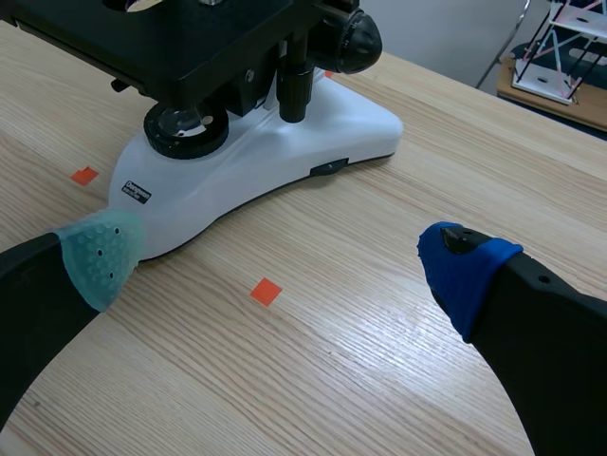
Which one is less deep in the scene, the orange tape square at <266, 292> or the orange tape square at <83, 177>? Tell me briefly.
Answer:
Closer: the orange tape square at <266, 292>
